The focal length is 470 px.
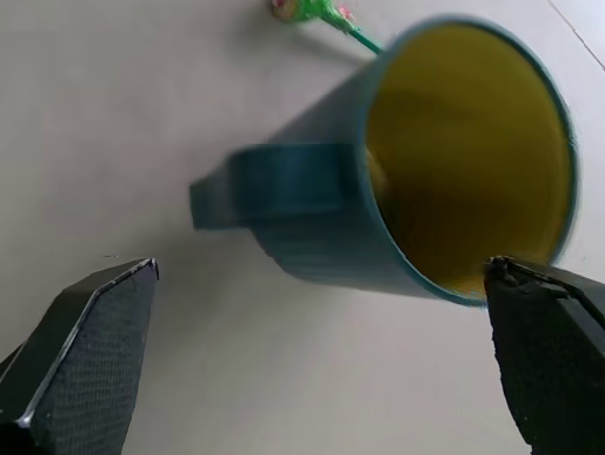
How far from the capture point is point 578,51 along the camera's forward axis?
0.288 m

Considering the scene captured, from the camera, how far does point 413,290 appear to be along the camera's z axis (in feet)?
0.366

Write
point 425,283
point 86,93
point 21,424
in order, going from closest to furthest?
1. point 21,424
2. point 425,283
3. point 86,93

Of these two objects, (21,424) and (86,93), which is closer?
(21,424)

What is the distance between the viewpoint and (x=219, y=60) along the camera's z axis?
200 millimetres

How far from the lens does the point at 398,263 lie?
0.340 feet

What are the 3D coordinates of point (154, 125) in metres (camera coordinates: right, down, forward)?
(-0.059, -0.041, 0.183)

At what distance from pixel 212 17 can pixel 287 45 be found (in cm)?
3.6

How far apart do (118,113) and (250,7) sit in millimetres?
79

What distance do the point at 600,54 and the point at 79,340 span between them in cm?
34.0

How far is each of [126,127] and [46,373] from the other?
13.8cm

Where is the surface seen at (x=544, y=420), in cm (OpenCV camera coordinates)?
(3.9, 3.1, 7.7)

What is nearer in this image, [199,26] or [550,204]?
[550,204]

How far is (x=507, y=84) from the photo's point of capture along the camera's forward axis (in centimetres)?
12.7

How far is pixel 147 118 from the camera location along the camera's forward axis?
0.597ft

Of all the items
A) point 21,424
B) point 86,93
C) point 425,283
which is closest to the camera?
point 21,424

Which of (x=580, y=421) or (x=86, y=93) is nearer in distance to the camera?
(x=580, y=421)

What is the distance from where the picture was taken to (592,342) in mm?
66

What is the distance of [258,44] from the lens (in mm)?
209

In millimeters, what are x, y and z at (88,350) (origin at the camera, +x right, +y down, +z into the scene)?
(-31, 18, 66)

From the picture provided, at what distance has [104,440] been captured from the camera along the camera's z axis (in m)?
0.069

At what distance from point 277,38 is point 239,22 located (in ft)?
0.060

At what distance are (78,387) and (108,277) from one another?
23 mm
